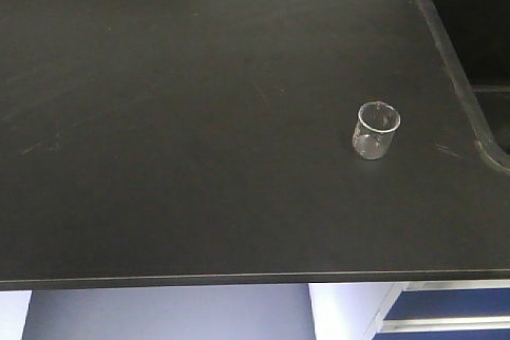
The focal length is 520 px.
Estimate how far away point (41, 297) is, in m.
1.332
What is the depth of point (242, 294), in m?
1.335
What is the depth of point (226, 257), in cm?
56.1
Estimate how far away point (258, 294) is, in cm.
133.2
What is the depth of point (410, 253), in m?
0.566
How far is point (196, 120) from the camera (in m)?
0.689
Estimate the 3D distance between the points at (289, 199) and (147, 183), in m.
0.170
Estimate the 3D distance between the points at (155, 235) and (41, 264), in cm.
12.4
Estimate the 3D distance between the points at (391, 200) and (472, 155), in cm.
13.8
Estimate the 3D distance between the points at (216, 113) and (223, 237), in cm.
18.8
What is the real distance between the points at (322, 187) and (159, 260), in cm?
20.8
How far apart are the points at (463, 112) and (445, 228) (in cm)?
18.8
